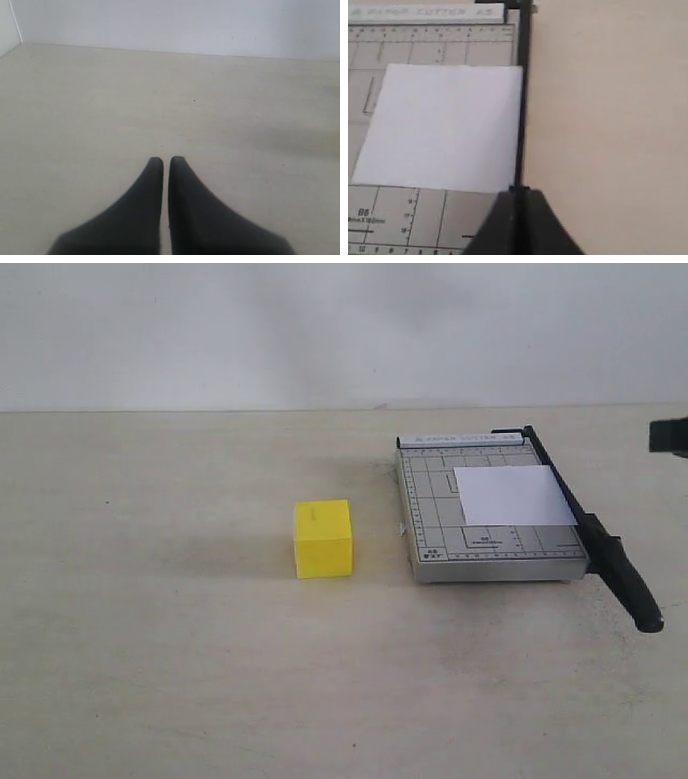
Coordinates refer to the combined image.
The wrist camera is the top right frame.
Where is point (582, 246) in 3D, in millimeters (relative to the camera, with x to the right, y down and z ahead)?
(47, 86, 309)

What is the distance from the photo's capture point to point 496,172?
0.995 feet

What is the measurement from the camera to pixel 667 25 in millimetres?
402

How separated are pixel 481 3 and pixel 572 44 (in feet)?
0.311

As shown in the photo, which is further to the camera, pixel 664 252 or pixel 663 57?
pixel 663 57

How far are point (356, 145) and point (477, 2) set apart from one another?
0.544ft

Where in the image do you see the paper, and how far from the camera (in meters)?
(441, 127), 0.327 meters

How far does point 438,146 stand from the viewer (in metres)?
0.319

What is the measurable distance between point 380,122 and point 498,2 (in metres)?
0.150

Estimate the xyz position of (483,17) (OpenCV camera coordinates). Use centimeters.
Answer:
(-3.0, -9.8, 36.9)

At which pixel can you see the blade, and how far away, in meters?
(524,83), 0.337 meters

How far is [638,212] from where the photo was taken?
1.040 ft

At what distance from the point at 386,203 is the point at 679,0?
1.092 feet

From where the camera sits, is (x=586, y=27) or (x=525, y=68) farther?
(x=586, y=27)

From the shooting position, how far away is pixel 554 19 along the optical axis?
0.420 m

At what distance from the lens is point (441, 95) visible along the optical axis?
1.124 ft

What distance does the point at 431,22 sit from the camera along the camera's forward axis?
0.378m

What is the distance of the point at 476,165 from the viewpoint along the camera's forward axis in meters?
0.308

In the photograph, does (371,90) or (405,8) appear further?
(405,8)
